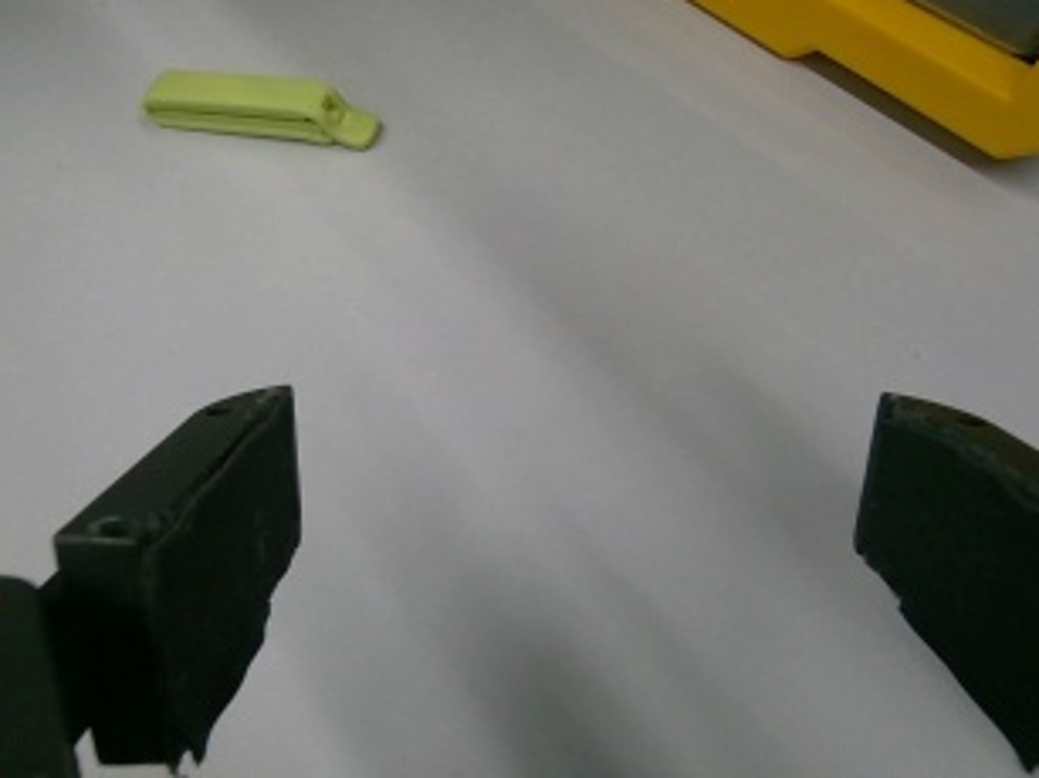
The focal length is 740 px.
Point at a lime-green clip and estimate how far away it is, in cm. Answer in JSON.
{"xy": [289, 109], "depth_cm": 19.7}
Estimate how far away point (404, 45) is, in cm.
22.9
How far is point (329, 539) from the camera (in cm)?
14.6
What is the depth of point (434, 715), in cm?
12.9
